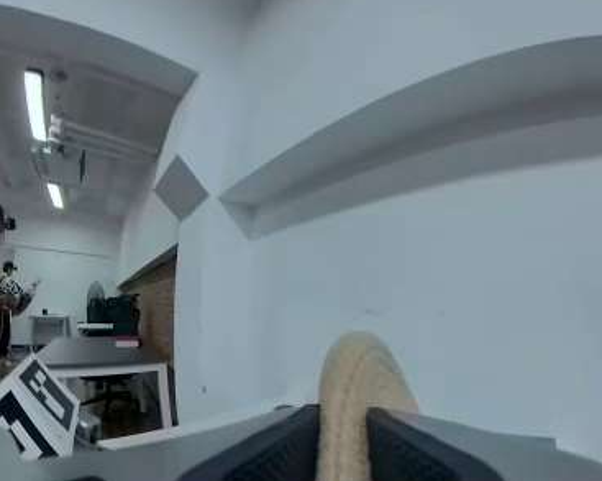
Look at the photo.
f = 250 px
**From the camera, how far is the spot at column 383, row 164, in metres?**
roughly 0.643 metres

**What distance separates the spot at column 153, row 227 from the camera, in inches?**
roughly 87.7 inches

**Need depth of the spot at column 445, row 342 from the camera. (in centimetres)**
roughly 42.4 centimetres

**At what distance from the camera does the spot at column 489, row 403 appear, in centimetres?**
roughly 32.2 centimetres

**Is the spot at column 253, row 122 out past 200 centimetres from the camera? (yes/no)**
no

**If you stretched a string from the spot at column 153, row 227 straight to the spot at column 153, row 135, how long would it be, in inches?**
roughly 60.4 inches

